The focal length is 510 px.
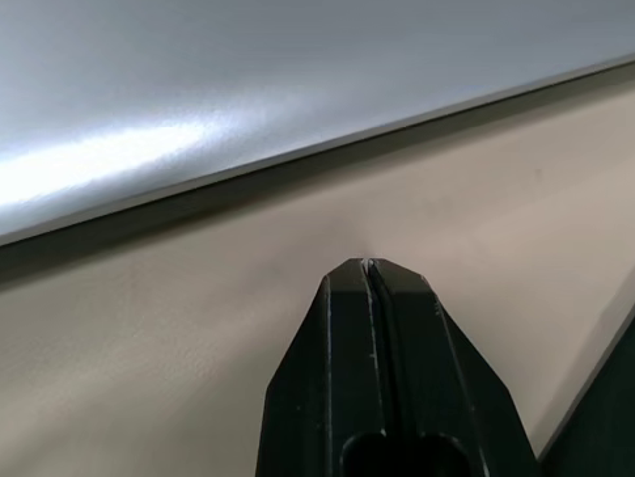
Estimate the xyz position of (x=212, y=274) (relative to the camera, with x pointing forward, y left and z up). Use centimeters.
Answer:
(9.5, 1.9, -0.7)

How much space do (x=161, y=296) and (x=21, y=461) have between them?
1.29 inches

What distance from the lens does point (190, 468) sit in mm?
85

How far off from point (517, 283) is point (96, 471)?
0.086 metres

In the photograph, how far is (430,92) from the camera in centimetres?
10.1

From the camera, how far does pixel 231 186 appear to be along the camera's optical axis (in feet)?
0.319

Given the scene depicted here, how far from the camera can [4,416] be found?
8.2cm

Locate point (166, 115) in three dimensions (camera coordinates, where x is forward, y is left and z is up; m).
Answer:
(0.087, 0.026, 0.021)

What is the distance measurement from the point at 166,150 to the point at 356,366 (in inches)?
1.88

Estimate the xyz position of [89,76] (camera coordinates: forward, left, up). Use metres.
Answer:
(0.085, 0.038, 0.027)

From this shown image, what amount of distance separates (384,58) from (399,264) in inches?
1.61

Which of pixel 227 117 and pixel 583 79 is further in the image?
pixel 583 79

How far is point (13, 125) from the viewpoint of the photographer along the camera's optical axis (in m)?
0.081

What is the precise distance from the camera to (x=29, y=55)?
8.4 centimetres

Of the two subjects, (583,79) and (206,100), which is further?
(583,79)

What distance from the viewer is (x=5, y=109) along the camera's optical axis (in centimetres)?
8.1

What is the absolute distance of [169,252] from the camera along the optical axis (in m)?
0.094

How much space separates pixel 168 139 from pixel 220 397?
0.147ft

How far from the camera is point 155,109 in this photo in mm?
87
